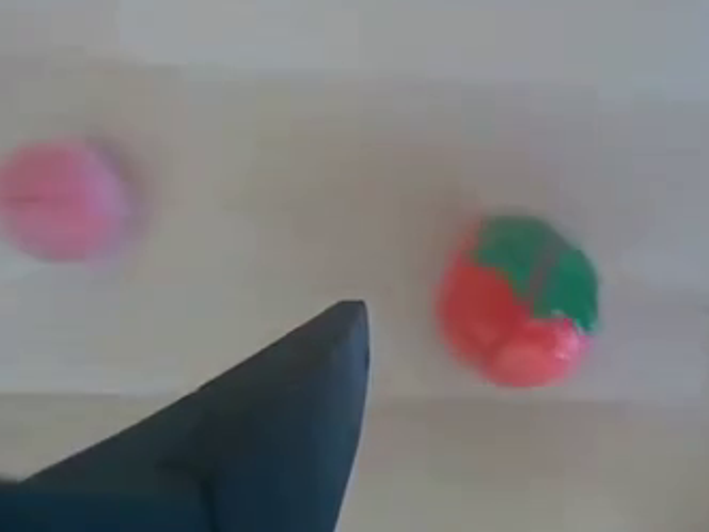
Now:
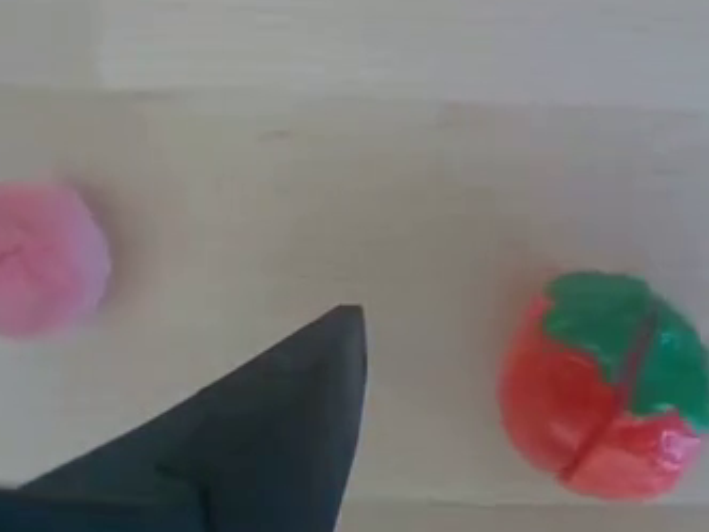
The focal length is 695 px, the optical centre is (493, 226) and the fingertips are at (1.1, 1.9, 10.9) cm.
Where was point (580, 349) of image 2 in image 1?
[498, 272]
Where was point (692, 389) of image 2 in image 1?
[579, 299]
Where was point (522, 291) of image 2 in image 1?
[455, 229]
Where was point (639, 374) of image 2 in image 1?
[541, 289]
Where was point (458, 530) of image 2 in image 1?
[400, 416]
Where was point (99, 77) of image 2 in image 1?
[118, 55]
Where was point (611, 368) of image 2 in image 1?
[520, 285]
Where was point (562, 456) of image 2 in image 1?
[483, 353]
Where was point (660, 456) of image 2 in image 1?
[556, 349]
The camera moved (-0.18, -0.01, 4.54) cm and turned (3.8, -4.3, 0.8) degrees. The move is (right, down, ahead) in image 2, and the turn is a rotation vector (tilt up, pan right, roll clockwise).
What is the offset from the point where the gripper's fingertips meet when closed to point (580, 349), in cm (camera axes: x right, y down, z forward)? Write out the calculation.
In image 1: (498, 272)
Lens distortion: small
Without the rotation = (498, 272) rotated by (-3.8, 4.3, -0.8) degrees = (551, 318)
Shift in y = 318 - 349 = -31 px
Pixels from centre = 318 - 226 = 92 px
Depth = (focal length × move down - pixels from centre × move ahead) / shift = (695 × (-0.01) - 92 × 4.54) / (-31) = (-6.95 - 417.68) / (-31) = -424.63 / (-31) = 13.7 cm
Right of the camera = (x - centre x) × depth / focal length = (580 - 493) × 13.7 / 695 = 1.7 cm
Down from the camera = (y - centre y) × depth / focal length = (349 - 226) × 13.7 / 695 = 2.4 cm
Offset = (right, down, depth) - fingertips = (1.7, 2.4, 13.7) - (1.1, 1.9, 10.9) = (0.6, 0.5, 2.8) cm
Between the fingers? no
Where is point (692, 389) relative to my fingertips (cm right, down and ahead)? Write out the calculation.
In image 1: (579, 299)
Lens distortion: small
Without the rotation = (579, 299) rotated by (-3.8, 4.3, -0.8) degrees = (635, 346)
Shift in x = 635 - 692 = -57 px
Pixels from centre = 635 - 493 = 142 px
Depth = (focal length × move right - pixels from centre × move ahead) / shift = (695 × (-0.18) - 142 × 4.54) / (-57) = (-125.1 - 644.68) / (-57) = -769.78 / (-57) = 13.5 cm
Right of the camera = (x - centre x) × depth / focal length = (692 - 493) × 13.5 / 695 = 3.9 cm
Down from the camera = (y - centre y) × depth / focal length = (389 - 226) × 13.5 / 695 = 3.2 cm
Offset = (right, down, depth) - fingertips = (3.9, 3.2, 13.5) - (1.1, 1.9, 10.9) = (2.8, 1.3, 2.6) cm
Between the fingers? no
